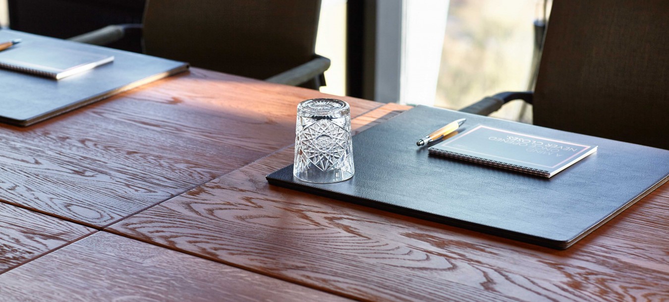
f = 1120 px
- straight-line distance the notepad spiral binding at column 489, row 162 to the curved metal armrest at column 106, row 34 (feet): 3
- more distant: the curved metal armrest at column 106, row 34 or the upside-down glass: curved metal armrest
